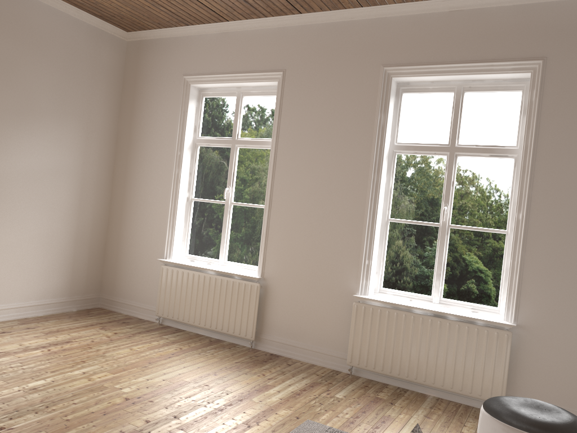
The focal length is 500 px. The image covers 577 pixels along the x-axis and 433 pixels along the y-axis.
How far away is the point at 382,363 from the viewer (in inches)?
158

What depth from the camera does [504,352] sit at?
360 cm

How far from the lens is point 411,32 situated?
13.5ft

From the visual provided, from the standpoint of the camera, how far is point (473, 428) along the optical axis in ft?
10.9

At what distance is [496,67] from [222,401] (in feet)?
10.3

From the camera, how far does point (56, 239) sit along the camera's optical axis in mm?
5105

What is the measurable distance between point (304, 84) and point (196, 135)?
4.64 ft

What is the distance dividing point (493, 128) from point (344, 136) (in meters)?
1.20

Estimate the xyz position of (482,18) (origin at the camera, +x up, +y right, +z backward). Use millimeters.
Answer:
(1526, 1491, -3850)

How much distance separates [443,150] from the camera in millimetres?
4112

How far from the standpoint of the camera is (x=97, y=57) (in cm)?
532

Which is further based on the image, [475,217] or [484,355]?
[475,217]

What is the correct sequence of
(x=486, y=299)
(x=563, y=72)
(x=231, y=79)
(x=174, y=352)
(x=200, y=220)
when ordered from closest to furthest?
(x=563, y=72) < (x=486, y=299) < (x=174, y=352) < (x=231, y=79) < (x=200, y=220)

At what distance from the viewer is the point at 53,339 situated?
428 cm

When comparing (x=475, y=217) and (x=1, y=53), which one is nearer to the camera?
(x=475, y=217)

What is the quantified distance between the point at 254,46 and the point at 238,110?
64 cm

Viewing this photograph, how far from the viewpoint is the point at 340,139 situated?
4.36 meters

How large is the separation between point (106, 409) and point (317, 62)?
3243 mm

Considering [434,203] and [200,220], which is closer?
[434,203]

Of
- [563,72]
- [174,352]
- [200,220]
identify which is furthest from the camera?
[200,220]

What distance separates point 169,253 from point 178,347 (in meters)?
1.14

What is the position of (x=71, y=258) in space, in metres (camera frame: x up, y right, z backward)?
(-0.44, -2.30, -5.28)

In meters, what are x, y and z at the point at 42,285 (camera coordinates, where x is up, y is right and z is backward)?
(-0.69, -2.47, -5.02)
